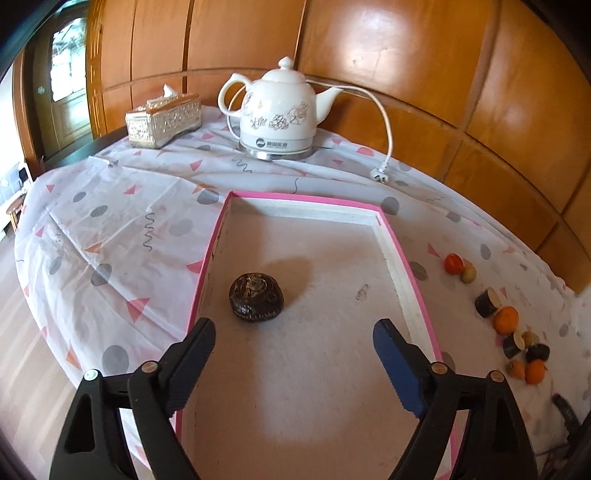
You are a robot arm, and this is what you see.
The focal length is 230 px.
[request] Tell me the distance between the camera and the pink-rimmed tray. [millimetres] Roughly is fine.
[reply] around 215 millimetres
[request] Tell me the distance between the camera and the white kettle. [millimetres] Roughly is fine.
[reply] around 318 millimetres
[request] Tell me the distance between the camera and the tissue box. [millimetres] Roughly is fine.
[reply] around 361 millimetres
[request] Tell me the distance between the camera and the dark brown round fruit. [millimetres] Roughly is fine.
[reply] around 164 millimetres
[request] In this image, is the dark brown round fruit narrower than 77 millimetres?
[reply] yes
